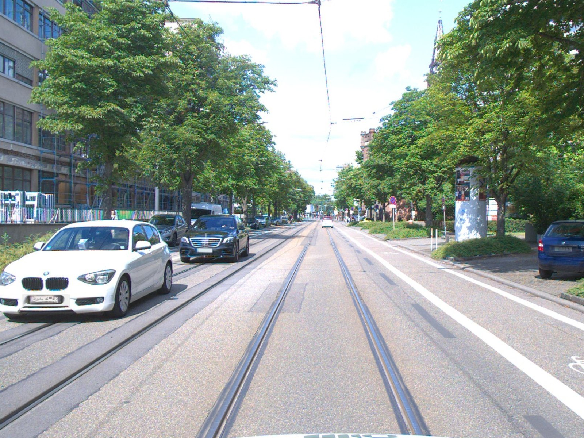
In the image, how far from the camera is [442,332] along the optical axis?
7.79m

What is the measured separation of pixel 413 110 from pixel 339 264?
93.0 ft

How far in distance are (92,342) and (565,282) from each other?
1136 cm

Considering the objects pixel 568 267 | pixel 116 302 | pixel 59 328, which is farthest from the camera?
pixel 568 267

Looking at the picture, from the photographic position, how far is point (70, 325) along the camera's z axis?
331 inches

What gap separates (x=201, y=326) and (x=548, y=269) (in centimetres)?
1072

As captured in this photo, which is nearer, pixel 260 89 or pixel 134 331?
pixel 134 331

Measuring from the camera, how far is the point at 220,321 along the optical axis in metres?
8.64

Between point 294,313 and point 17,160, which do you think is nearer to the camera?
point 294,313

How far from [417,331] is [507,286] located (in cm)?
678

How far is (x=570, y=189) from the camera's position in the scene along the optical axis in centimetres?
2827

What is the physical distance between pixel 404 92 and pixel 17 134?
29.8 m

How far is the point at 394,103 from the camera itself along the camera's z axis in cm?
4628

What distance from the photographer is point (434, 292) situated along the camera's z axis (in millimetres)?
12327

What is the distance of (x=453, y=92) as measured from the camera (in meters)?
26.8

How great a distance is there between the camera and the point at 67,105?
22.1 m

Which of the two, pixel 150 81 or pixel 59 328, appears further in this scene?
pixel 150 81

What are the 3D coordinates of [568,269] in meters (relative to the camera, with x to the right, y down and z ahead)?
(6.87, 1.21, 14.35)

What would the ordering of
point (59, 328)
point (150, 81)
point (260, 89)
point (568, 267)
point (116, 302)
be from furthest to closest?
point (260, 89) → point (150, 81) → point (568, 267) → point (116, 302) → point (59, 328)

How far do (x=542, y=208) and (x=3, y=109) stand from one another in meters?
35.8

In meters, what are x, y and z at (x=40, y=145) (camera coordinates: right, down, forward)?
(-21.62, -6.08, 51.80)

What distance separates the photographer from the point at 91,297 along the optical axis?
856 centimetres

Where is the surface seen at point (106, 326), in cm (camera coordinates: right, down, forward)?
(-260, 144, 839)
